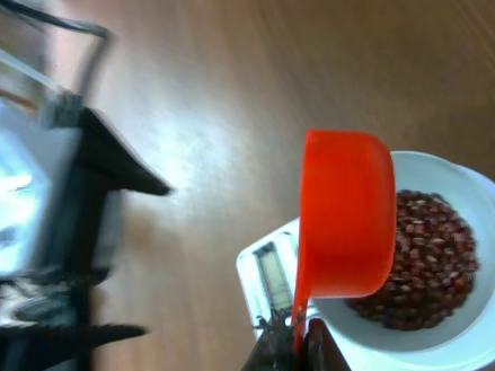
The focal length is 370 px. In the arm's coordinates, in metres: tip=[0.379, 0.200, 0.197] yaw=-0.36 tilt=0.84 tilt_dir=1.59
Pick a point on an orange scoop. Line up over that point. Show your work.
Orange scoop: pixel (346, 244)
Spot straight below the gripper: (397, 332)
Error right in the picture ~ 0.014 m (measured parallel to the ground, though from here the point appears left of the landing spot)
Error up in the picture ~ 0.023 m
Picture right, in the arm's axes = (cos(yaw), sin(yaw)) = (cos(-0.36), sin(-0.36)) = (0.936, -0.352)
Picture up, in the arm's axes = (-sin(yaw), cos(yaw)) = (0.352, 0.936)
Move = error right * picture right + error up * picture up = 0.014 * (0.936, -0.352) + 0.023 * (0.352, 0.936) = (0.021, 0.017) m
Target = tip + move = (0.379, 0.200) + (0.021, 0.017) = (0.400, 0.217) m
Distance to move = sqrt(0.021**2 + 0.017**2) = 0.027 m
Lined up before moving (within 0.02 m)? 0.027 >= 0.02, so no
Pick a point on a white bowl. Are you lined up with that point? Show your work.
White bowl: pixel (426, 174)
Spot straight below the gripper: (397, 332)
Error right in the picture ~ 0.028 m
Error up in the picture ~ 0.098 m
Picture right, in the arm's axes = (cos(yaw), sin(yaw)) = (cos(-0.36), sin(-0.36)) = (0.936, -0.352)
Picture up, in the arm's axes = (-sin(yaw), cos(yaw)) = (0.352, 0.936)
Move = error right * picture right + error up * picture up = 0.028 * (0.936, -0.352) + 0.098 * (0.352, 0.936) = (0.061, 0.082) m
Target = tip + move = (0.379, 0.200) + (0.061, 0.082) = (0.440, 0.282) m
Distance to move = sqrt(0.061**2 + 0.082**2) = 0.102 m
Lined up (within 0.02 m)? 0.102 >= 0.02, so no
